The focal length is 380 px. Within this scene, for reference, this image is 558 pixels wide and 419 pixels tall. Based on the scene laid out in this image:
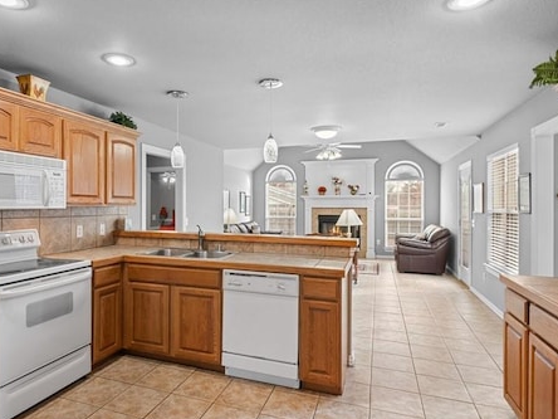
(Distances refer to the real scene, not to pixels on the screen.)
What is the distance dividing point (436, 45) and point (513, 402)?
7.35 ft

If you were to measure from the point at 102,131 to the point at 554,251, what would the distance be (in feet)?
14.4

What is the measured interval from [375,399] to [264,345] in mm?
829

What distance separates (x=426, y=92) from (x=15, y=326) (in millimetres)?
3782

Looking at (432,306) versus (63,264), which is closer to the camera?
(63,264)

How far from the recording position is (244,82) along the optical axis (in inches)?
130

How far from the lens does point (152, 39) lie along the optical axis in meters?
2.40

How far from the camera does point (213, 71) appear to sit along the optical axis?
3.00 metres

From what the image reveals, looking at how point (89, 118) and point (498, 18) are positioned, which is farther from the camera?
point (89, 118)

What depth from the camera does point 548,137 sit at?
398 cm

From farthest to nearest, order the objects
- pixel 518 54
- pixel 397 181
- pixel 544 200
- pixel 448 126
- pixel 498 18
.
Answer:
pixel 397 181
pixel 448 126
pixel 544 200
pixel 518 54
pixel 498 18

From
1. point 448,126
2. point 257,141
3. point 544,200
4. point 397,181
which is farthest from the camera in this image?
point 397,181

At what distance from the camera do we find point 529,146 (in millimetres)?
4114

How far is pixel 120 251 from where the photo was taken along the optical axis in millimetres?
3445

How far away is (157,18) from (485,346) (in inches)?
154

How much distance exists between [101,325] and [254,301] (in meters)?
1.26

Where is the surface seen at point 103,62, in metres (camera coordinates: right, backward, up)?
(-1.31, -2.74, 1.09)

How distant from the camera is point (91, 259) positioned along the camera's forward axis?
284 cm

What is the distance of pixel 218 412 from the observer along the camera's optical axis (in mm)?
2391

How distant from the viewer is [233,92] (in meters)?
3.59

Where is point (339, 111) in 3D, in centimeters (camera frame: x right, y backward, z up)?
(65, -437, 108)

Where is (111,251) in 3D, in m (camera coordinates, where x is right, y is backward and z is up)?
(-1.58, -3.43, -0.39)

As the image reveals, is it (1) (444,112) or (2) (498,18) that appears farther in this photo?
(1) (444,112)
